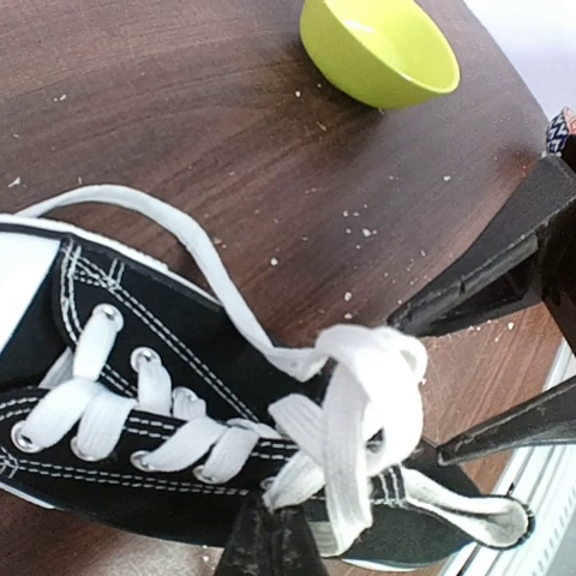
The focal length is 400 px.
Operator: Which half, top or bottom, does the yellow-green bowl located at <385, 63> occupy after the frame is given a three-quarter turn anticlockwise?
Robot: bottom
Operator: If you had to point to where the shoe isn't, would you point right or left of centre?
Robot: right
